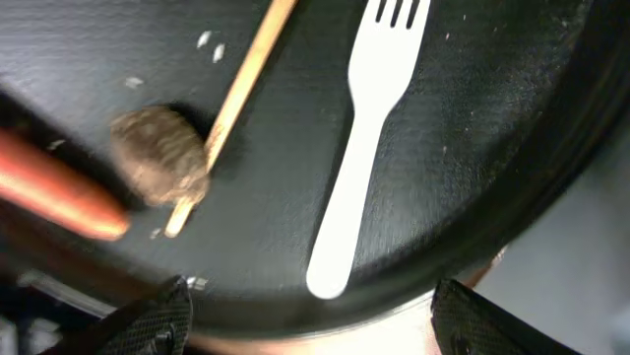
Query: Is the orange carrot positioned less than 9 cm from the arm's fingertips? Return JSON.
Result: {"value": false}
